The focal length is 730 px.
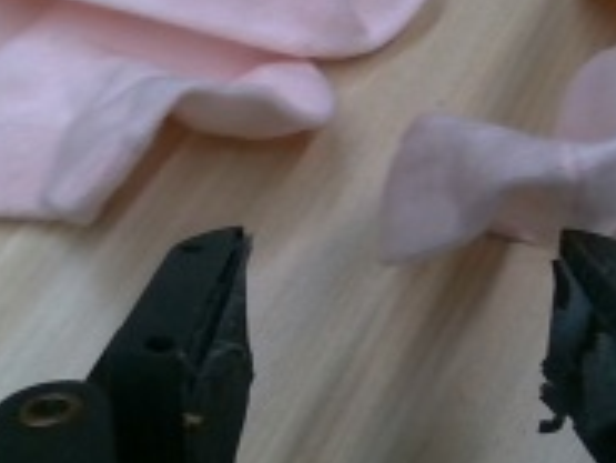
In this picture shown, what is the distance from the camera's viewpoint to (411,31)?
17.1cm

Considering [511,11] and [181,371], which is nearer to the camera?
[181,371]

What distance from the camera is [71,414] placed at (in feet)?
0.227

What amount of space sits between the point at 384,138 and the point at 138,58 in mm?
55

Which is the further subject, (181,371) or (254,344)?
(254,344)

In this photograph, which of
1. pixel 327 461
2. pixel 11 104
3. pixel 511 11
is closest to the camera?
pixel 327 461

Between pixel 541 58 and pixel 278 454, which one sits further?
pixel 541 58

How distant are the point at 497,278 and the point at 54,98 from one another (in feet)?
0.320

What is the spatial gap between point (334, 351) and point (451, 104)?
0.063m

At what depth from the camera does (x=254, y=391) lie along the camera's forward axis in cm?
13.3

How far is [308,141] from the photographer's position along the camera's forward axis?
157 mm

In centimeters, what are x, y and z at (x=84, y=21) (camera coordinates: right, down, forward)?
(-4.8, -4.5, 15.8)

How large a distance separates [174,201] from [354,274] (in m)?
0.040

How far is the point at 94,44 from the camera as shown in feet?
0.519

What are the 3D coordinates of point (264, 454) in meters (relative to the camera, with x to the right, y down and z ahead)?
(-0.008, 0.040, 0.128)

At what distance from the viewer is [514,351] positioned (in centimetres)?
13.5

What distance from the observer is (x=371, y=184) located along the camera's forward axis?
152 millimetres

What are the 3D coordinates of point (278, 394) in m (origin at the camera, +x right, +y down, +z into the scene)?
(-0.005, 0.030, 0.132)

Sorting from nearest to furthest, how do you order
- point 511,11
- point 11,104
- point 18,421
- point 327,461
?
point 18,421, point 327,461, point 11,104, point 511,11

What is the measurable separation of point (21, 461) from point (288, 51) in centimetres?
11.2

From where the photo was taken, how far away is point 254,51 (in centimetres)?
16.0

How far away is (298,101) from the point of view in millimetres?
142

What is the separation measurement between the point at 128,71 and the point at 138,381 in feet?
0.301
